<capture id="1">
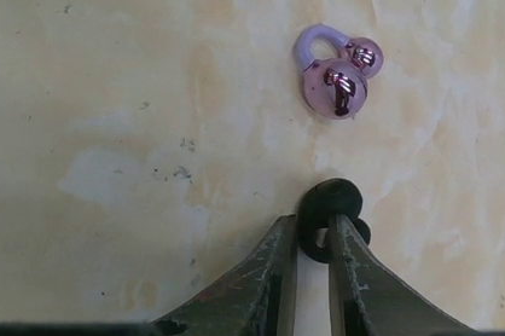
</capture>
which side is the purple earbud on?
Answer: right
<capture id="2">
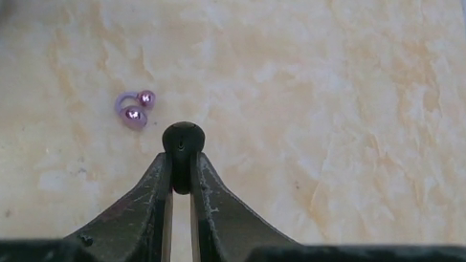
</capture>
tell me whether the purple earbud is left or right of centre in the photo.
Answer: left
